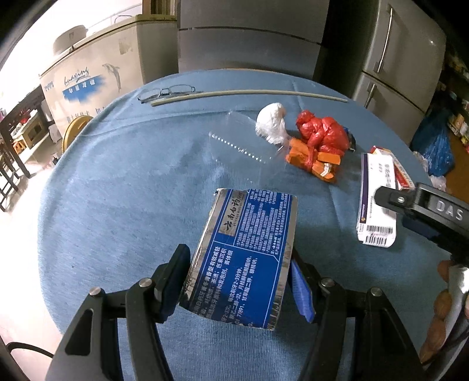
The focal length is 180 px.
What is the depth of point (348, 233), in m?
0.175
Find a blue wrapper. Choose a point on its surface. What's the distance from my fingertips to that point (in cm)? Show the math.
Where the fingertips would meet: pixel (233, 247), depth ≈ 13.1 cm
Blue wrapper: pixel (238, 273), depth ≈ 9.0 cm
Forward = object depth − fingertip depth = 9.0 − 13.1 = -4.1 cm
Right of the fingertips ≈ 0.3 cm
Down from the fingertips ≈ 0.4 cm
Distance = √(forward² + right² + down²) = √((-4.1)² + 0.3² + 0.4²) = 4.1 cm
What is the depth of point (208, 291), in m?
0.085
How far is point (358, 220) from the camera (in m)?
0.178
